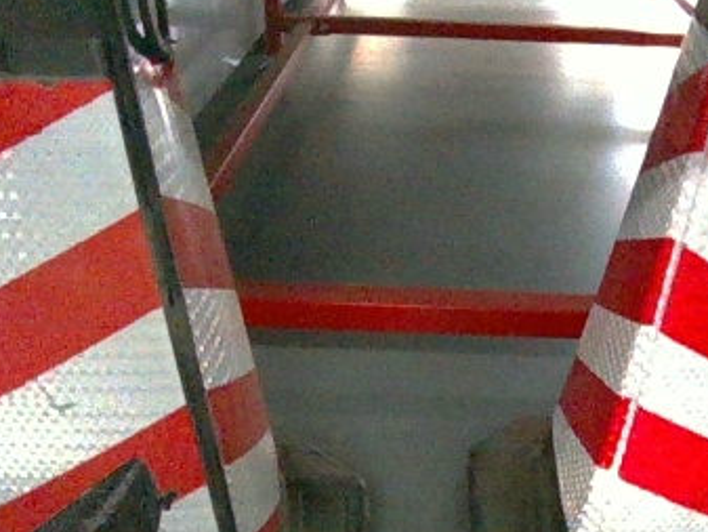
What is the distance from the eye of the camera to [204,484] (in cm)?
56.5

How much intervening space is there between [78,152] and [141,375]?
138mm

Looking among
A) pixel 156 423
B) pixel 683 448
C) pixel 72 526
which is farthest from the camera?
pixel 683 448

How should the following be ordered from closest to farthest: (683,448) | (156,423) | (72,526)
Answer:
(72,526) < (156,423) < (683,448)

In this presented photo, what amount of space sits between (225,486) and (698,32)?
0.445m

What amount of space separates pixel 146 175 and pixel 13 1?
0.107m

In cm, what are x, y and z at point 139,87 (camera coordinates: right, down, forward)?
(-11.5, -9.6, 47.9)

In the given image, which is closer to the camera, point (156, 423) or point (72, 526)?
point (72, 526)

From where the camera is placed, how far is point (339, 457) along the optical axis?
0.936 m

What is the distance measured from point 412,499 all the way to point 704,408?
0.365 metres

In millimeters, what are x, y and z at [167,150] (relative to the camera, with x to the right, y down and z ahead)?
(-107, -67, 512)

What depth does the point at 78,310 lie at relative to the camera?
1.689 ft

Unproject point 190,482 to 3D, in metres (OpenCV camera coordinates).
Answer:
(-0.106, 0.143, 0.563)

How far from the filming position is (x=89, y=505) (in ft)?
0.306

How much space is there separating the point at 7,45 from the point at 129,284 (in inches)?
5.57

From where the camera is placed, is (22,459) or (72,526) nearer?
(72,526)

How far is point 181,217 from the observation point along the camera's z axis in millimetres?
525

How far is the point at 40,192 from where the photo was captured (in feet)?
1.613

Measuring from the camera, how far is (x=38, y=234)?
500 millimetres

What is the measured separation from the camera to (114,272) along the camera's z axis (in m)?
0.506

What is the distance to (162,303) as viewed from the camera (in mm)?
512

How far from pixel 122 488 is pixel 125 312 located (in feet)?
1.417

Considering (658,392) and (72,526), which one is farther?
(658,392)
